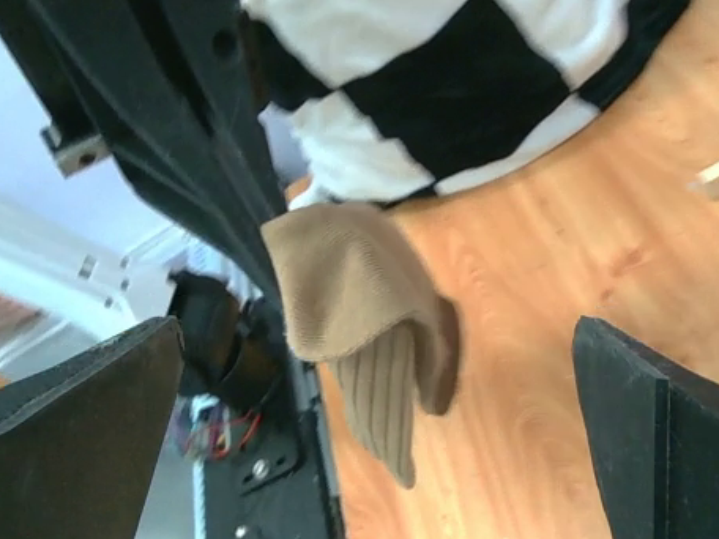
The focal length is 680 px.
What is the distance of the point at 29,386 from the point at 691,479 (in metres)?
0.09

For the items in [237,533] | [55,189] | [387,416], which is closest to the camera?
[387,416]

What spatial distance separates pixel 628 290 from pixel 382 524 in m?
0.26

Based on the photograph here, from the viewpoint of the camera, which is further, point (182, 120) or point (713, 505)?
point (182, 120)

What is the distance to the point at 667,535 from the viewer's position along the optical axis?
3.73 inches

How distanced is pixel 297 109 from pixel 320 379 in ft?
0.80

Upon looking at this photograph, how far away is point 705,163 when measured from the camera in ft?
1.70

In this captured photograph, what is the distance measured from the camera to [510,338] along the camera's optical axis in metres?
0.54

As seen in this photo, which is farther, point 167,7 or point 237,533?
point 237,533

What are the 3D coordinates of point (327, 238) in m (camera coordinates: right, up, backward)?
(-0.009, 0.010, -0.208)

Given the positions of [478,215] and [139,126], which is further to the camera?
[478,215]

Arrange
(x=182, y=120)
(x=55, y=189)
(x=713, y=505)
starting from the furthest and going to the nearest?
(x=55, y=189), (x=182, y=120), (x=713, y=505)

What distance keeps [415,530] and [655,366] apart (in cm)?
42.7

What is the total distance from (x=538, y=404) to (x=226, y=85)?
1.220ft

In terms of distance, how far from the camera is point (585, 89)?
58.9 cm

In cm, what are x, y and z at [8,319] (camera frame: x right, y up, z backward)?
(-48.5, -6.8, -97.2)

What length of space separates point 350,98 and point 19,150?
0.43m

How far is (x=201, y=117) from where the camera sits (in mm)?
203

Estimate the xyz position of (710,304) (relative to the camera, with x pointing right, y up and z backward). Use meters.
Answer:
(0.246, -0.025, -0.459)

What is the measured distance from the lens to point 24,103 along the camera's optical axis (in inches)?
29.37

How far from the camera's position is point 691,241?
0.49 m

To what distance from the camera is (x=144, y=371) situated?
0.429ft

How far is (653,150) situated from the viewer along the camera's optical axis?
0.55 meters
